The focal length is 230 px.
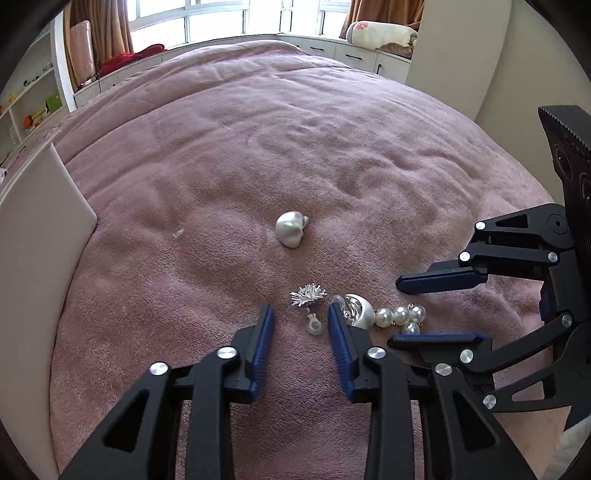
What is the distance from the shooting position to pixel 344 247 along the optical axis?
0.14m

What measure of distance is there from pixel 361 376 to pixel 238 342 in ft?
0.17

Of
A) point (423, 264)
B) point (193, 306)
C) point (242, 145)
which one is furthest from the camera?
point (242, 145)

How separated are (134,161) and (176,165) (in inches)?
2.85

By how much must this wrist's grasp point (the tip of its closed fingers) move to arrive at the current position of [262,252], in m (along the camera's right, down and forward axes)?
(-0.021, -0.036, 0.006)

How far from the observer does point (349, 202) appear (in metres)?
0.16

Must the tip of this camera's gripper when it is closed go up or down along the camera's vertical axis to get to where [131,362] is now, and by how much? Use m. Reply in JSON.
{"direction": "down", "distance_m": 0.024}

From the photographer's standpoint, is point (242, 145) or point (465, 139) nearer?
point (242, 145)

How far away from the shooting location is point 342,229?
0.15 m

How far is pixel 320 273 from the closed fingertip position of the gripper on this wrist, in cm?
2.8

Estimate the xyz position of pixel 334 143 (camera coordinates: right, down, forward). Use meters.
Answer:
(0.037, -0.111, 0.205)

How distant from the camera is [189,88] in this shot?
1.037 ft

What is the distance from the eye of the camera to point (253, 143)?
0.20 m

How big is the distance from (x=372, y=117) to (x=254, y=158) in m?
0.18

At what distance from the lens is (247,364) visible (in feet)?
0.24

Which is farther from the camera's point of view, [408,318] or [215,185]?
[215,185]

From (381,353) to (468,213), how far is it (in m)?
0.18

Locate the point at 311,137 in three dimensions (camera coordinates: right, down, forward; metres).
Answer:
(0.013, -0.118, 0.208)

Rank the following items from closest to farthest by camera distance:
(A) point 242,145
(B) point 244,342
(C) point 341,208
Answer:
(B) point 244,342 < (C) point 341,208 < (A) point 242,145

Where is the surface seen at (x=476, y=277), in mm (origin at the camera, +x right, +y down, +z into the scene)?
(102, 13, 100)

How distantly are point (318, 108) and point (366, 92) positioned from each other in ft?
0.48

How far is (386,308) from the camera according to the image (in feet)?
0.39

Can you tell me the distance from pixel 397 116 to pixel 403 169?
141 millimetres

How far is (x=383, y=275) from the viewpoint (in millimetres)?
132

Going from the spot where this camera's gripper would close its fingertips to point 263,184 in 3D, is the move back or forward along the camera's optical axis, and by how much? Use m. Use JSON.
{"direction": "forward", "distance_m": 0.036}

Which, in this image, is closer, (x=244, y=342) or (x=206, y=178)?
(x=244, y=342)

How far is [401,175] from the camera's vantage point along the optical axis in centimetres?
18.7
